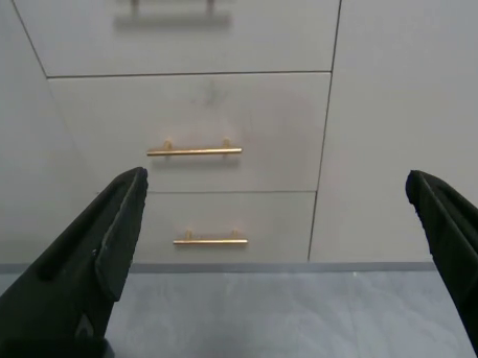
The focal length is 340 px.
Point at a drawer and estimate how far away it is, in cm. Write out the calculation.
Location: (264, 36)
Edge pixels: (30, 38), (334, 38)
Apparent span = 334 - 30 = 304 px
True span ≈ 39.4 cm
Distance = focal length × true span / apparent span = 340 × 39.4 / 304 = 44.1 cm
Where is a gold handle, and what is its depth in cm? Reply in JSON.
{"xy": [227, 149], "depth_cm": 54.8}
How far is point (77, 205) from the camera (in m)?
0.666
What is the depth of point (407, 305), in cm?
74.1
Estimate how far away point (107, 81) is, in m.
0.482
